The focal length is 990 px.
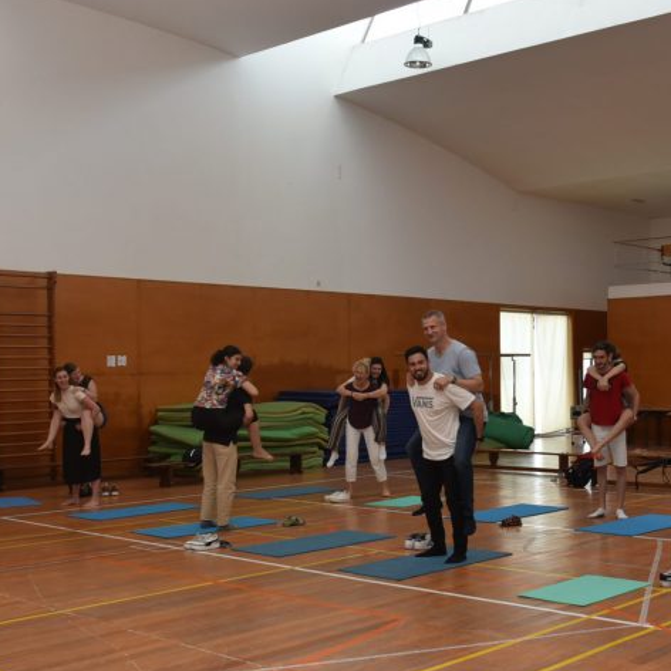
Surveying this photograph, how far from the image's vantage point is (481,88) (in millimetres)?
14794

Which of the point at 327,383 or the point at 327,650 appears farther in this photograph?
the point at 327,383

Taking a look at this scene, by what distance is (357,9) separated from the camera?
474 inches

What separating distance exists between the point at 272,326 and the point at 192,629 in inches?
372

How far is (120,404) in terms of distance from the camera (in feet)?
41.3

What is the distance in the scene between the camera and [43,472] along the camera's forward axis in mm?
11825

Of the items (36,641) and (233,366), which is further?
(233,366)

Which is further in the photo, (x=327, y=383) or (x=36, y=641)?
(x=327, y=383)

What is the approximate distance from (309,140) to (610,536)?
8.87 m

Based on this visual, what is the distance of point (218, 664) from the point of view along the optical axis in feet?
14.3

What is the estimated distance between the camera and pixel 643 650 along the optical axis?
443 cm

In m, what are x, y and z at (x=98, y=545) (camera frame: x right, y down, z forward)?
(-1.84, 1.63, 7.65)

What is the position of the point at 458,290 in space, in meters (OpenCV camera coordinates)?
(2.17, -0.78, 17.41)

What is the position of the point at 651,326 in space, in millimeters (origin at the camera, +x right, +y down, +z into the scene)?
(5981, -171, 18552)

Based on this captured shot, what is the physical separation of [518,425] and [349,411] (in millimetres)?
6061

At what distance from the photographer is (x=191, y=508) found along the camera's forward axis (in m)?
9.70

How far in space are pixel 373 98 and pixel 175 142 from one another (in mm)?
3716

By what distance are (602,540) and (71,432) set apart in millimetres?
5426

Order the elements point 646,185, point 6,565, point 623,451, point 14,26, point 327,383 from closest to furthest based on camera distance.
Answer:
1. point 6,565
2. point 623,451
3. point 14,26
4. point 327,383
5. point 646,185

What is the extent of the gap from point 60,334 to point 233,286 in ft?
8.86

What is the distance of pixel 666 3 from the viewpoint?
39.5 ft

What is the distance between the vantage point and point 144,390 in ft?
42.2

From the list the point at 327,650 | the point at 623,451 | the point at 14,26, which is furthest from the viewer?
the point at 14,26
